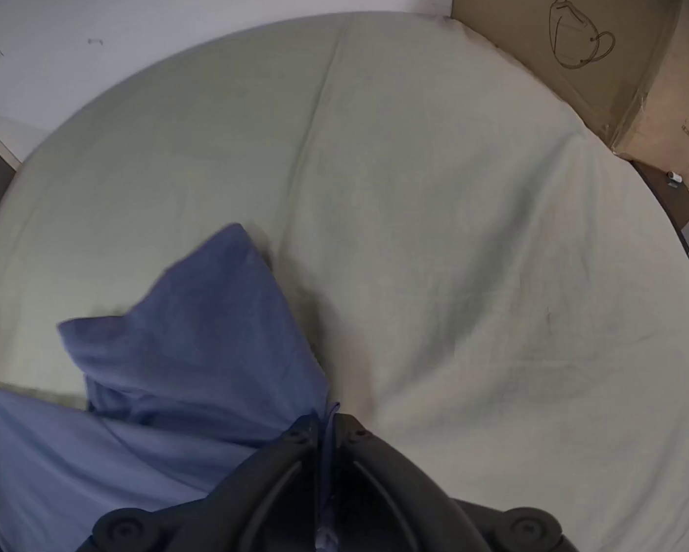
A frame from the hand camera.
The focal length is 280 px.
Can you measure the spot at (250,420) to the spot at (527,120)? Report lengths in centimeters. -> approximately 36.7cm
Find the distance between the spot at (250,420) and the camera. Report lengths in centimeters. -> approximately 12.3cm
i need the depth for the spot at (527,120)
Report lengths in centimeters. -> approximately 23.5cm
